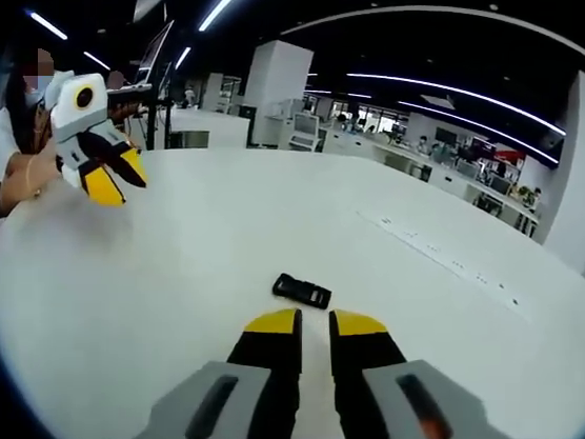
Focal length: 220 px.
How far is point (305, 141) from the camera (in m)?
3.203
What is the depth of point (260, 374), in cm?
5.5
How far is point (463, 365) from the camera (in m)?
0.110
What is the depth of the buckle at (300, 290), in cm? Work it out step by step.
Physical size: about 4.2 cm
Endpoints: (275, 282), (330, 300)
Size in the image = sqrt((330 - 275)^2 + (300 - 282)^2) = 58 px
Distance = focal length * physical size / size in the image = 220 * 4.2 / 58 = 15.9 cm
